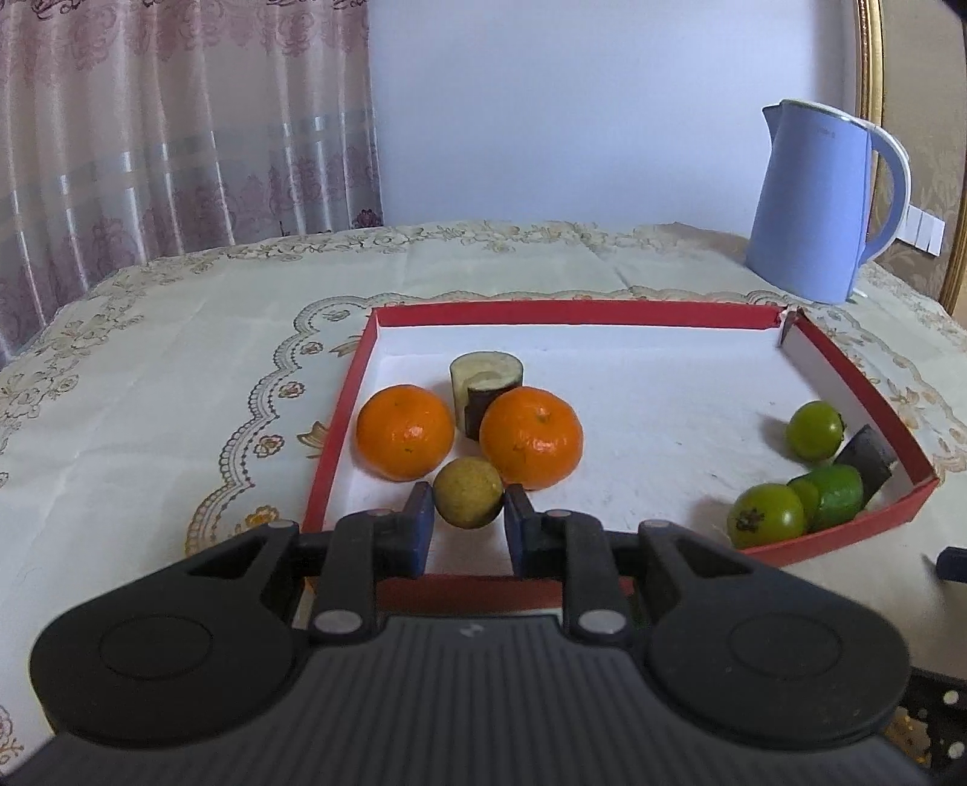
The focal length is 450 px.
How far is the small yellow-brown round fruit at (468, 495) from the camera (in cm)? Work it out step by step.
Physical size: about 2.4 cm
Opposite edges: (468, 457), (468, 528)
Size in the image = 528 - 457 = 71 px
Distance = focal length * physical size / size in the image = 450 * 2.4 / 71 = 15.2 cm
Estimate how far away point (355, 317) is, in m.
0.35
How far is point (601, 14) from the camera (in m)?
0.76
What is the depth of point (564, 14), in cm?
79.1
